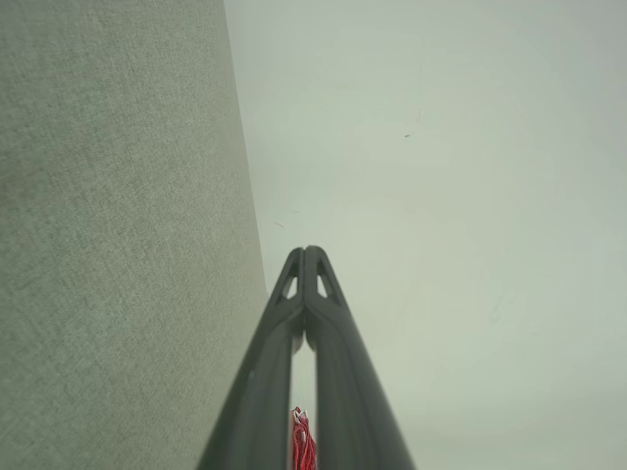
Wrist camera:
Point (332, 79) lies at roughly 16.4 inches from the camera.
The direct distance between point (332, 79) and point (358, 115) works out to 2.3 inches.
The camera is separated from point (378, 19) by 15.9 inches.
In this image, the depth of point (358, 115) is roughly 17.2 inches.
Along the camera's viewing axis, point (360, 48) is 16.0 inches out.
